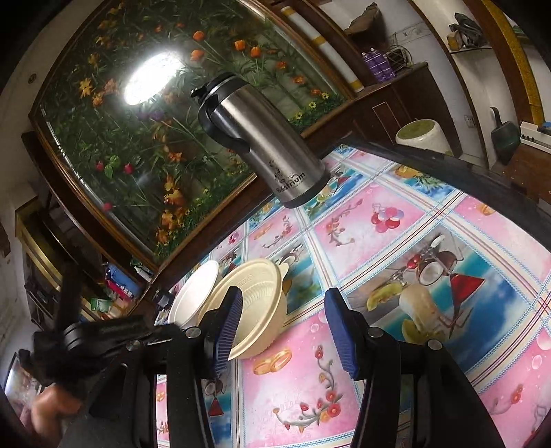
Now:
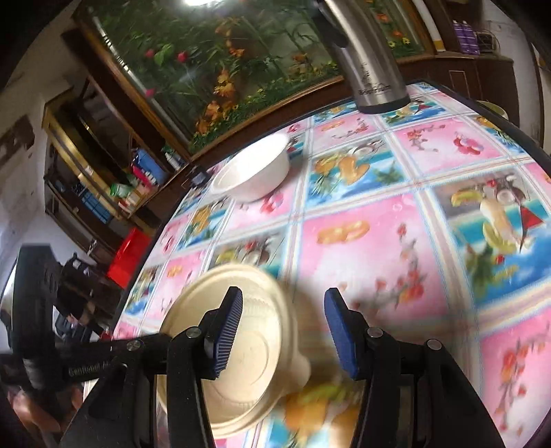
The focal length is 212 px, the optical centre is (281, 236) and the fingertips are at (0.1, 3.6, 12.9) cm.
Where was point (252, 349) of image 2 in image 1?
out of view
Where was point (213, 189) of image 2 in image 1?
[174, 318]
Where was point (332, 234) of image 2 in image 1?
[264, 364]
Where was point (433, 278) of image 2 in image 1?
[348, 396]
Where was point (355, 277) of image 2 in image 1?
[285, 401]
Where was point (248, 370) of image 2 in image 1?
out of view
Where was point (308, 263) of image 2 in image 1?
[249, 393]
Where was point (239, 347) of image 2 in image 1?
out of view
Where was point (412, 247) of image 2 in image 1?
[329, 368]
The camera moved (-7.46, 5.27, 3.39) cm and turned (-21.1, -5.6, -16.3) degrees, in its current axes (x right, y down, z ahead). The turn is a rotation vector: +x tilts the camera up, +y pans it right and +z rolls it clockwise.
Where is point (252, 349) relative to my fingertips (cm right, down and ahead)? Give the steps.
Match in image 1: out of view, so can't triangulate
Estimated depth ≈ 15.0 cm
Right of the camera ≈ -2.3 cm
Down from the camera ≈ 8.9 cm
Offset = (right, down, depth) - fingertips = (-2.3, 8.9, 15.0) - (0.1, 3.6, 12.9) = (-2.4, 5.3, 2.1) cm
Would the fingertips close on that exact spot? no
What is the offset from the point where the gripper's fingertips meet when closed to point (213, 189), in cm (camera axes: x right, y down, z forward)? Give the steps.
Match in image 1: (174, 318)
Lens distortion: too large to triangulate
Estimated depth ≈ 31.8 cm
Right of the camera ≈ -10.8 cm
Down from the camera ≈ -7.5 cm
Offset = (right, down, depth) - fingertips = (-10.8, -7.5, 31.8) - (0.1, 3.6, 12.9) = (-10.9, -11.1, 18.9) cm
Would the fingertips close on that exact spot? no
